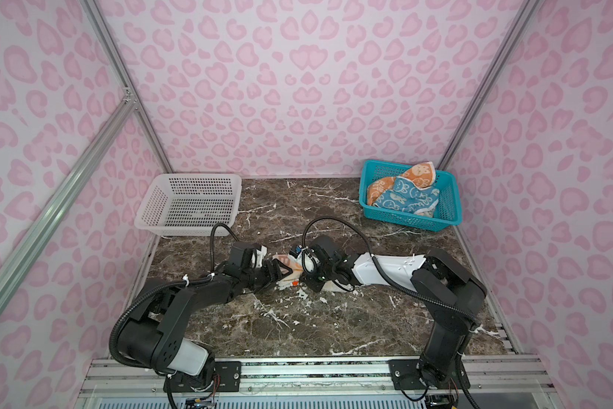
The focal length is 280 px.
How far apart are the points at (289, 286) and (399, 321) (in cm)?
35.1
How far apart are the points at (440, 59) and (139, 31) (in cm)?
93.4
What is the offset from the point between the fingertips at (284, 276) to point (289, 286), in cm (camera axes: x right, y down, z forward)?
1.4, 3.5, 1.4
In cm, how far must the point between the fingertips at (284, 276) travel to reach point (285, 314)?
11.4
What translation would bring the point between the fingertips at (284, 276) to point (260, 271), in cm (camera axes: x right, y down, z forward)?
-7.0, -3.8, -8.3
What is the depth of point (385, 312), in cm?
86.0
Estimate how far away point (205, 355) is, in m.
0.643
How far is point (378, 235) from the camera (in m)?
1.036
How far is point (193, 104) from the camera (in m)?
0.999
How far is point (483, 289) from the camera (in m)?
0.502
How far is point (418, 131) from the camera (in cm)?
109.9
